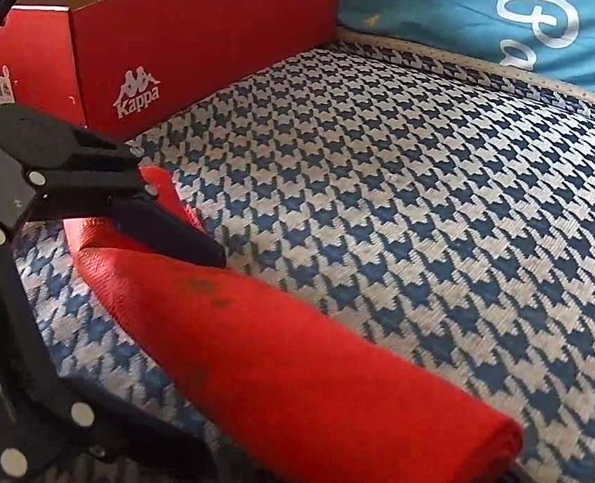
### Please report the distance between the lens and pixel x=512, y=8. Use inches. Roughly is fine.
Somewhere near 18 inches.

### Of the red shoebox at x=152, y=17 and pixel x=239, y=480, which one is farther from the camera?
The red shoebox at x=152, y=17 is the farther one.

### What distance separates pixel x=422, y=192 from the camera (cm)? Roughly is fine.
30 centimeters.

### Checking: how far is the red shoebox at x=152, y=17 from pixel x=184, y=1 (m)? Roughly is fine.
It's about 0.03 meters.

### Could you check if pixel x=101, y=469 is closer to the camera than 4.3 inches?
Nope

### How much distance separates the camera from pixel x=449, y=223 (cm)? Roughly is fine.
27 centimeters from the camera.

